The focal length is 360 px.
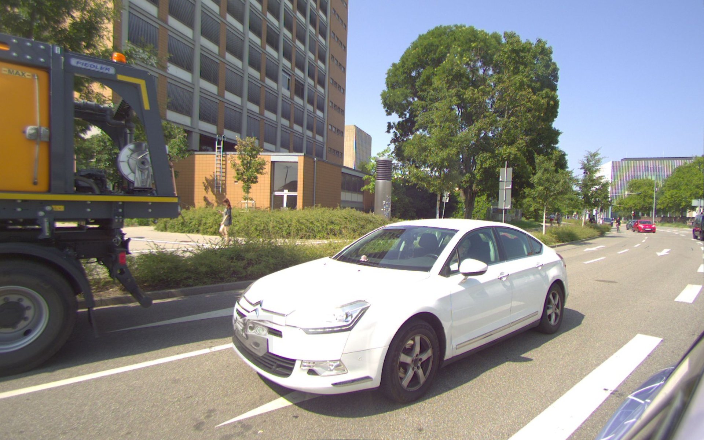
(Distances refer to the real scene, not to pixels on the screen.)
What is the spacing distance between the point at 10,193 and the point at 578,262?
14211 millimetres

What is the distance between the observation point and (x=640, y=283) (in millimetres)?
8408

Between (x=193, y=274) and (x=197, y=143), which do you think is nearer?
(x=193, y=274)

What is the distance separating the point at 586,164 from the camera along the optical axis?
29928 mm

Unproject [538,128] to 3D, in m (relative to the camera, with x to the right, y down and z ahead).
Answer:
(15.99, -7.03, 30.40)

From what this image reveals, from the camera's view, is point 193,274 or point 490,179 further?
point 490,179

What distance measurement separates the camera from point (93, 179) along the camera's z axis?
5485 millimetres

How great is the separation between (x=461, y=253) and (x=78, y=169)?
5.61 metres

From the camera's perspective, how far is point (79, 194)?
3679mm

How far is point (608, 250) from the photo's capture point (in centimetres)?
1704

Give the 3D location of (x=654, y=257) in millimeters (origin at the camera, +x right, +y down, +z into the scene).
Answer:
(12001, 1558, 14204)

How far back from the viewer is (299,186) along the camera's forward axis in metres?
25.3

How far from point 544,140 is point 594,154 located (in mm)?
3981

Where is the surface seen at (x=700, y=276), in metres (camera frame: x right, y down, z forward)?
(9.27, 1.52, 9.55)

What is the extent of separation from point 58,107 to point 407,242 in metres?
5.12

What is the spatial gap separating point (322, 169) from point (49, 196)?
967 inches

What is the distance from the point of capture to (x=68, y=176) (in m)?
5.37

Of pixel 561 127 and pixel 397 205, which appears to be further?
pixel 397 205

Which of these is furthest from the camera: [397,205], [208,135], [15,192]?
[397,205]

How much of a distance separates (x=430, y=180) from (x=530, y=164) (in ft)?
66.3

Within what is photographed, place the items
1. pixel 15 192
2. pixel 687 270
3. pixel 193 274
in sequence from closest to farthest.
pixel 15 192 → pixel 193 274 → pixel 687 270

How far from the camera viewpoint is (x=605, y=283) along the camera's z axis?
8266 millimetres

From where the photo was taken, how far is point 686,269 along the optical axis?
10.9 meters
